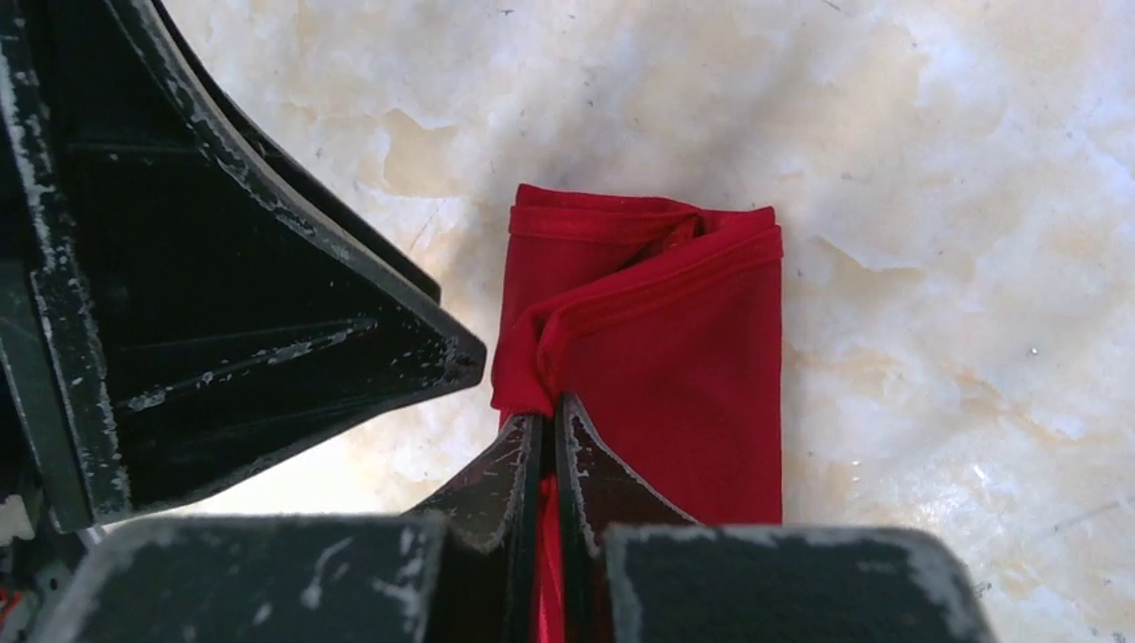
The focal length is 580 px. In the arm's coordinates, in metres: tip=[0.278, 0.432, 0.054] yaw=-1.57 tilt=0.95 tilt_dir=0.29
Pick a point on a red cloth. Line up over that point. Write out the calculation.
Red cloth: pixel (640, 318)
Spot straight below the gripper: (596, 393)
Offset right in the image ≈ 0.021 m
Offset up in the image ≈ 0.023 m
Image right, in the arm's axes = (cos(yaw), sin(yaw)) = (cos(-1.57), sin(-1.57)) = (0.001, -1.000)
Image up, in the arm's axes = (-sin(yaw), cos(yaw)) = (1.000, 0.001)
Move = offset right × image right + offset up × image up = 0.021 × (0.001, -1.000) + 0.023 × (1.000, 0.001) = (0.023, -0.021) m
New position = tip + move = (0.278, 0.432) + (0.023, -0.021) = (0.301, 0.411) m
Length of the move = √(0.023² + (-0.021)²) = 0.031 m
Lined up to begin with (within 0.02 m)? 0.031 ≥ 0.02, so no
